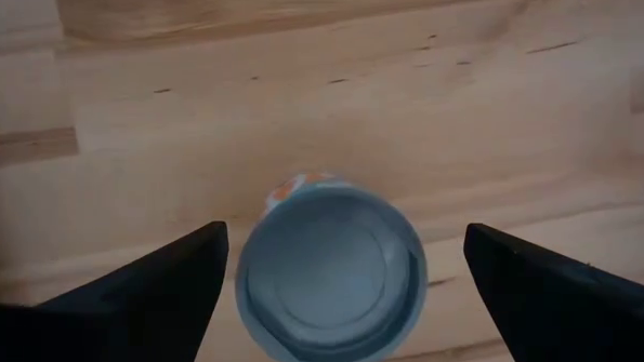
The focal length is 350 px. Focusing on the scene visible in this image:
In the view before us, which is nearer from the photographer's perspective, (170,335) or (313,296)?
(170,335)

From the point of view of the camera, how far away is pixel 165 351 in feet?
0.23

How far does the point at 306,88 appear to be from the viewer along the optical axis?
0.544 feet

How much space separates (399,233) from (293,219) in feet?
0.12

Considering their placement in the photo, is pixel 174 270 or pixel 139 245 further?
pixel 139 245

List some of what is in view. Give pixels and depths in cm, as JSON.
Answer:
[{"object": "carrot-labelled can", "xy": [329, 277], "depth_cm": 12.4}]

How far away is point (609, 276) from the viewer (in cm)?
7.1

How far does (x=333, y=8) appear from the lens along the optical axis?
162mm

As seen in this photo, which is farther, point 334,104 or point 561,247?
point 561,247

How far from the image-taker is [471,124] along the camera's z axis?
0.18 meters

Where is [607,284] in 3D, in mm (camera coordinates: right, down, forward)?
(55, 20, 68)

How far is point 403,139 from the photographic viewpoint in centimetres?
17.4

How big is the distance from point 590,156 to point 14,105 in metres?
0.28

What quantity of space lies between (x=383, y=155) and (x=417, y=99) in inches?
1.24

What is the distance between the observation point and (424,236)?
18.2 cm

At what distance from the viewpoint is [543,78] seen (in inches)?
6.95

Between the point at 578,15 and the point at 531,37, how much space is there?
0.03 metres

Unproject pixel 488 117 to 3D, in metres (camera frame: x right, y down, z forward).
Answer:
(0.084, -0.032, 0.176)
